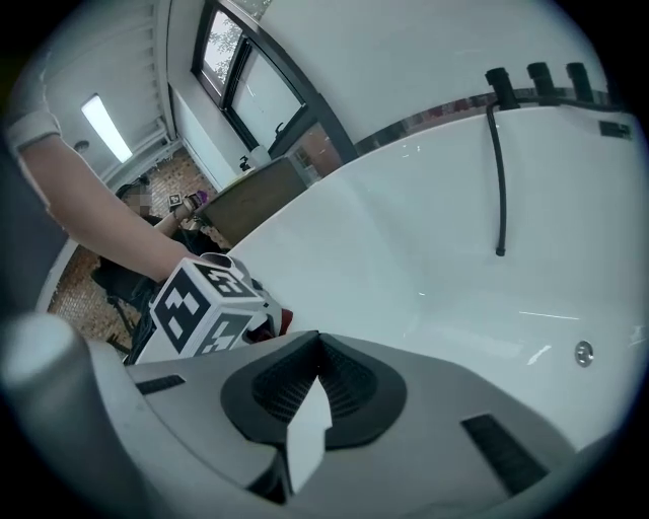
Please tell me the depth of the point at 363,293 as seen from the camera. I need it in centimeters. 37.4 centimeters
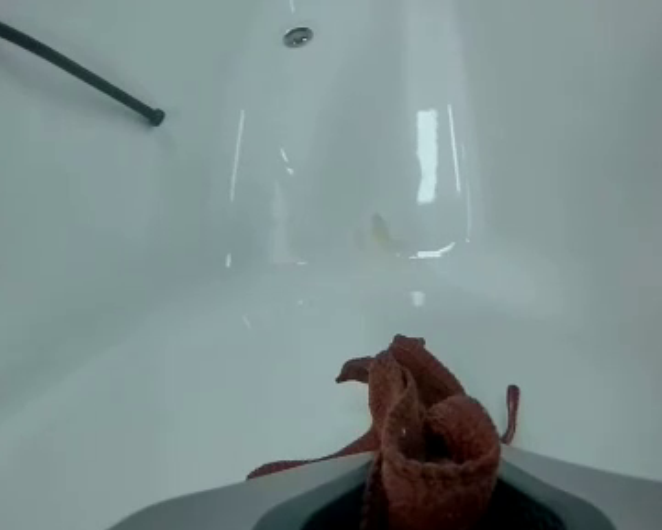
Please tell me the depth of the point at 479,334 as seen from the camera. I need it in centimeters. 27.2 centimeters
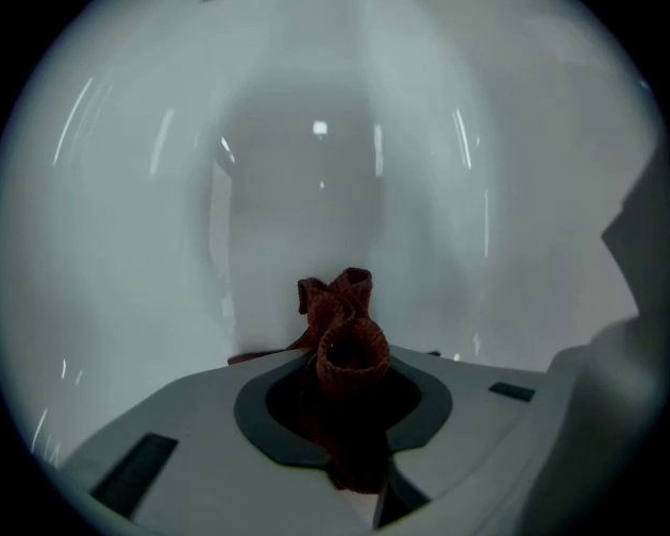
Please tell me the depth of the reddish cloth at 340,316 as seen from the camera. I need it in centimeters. 9.1 centimeters
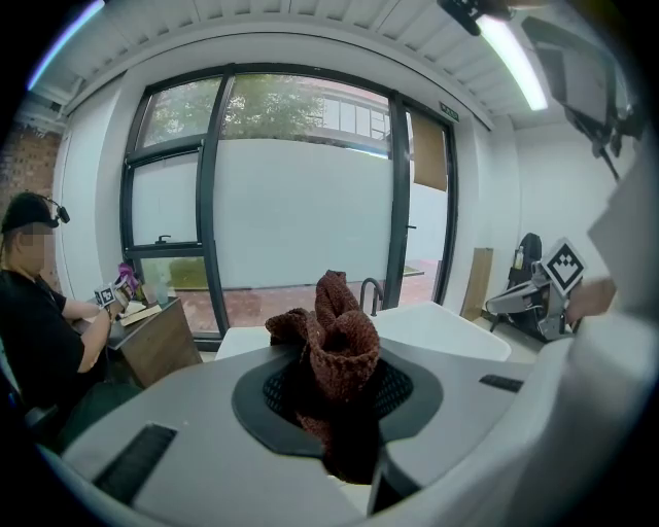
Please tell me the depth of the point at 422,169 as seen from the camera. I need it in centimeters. 139.4 centimeters
